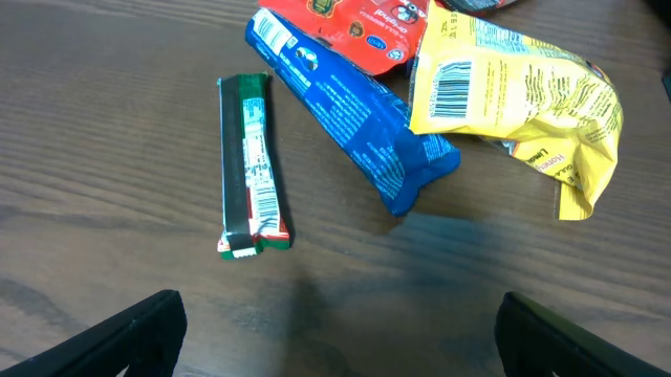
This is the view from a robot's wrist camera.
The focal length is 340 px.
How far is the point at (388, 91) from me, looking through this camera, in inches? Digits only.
7.9
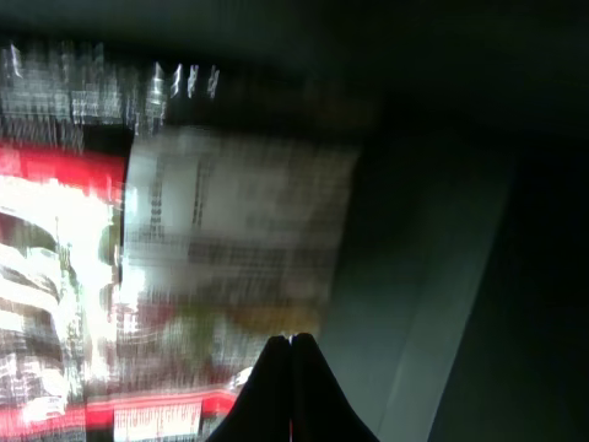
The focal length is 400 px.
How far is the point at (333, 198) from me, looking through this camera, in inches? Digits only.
4.0
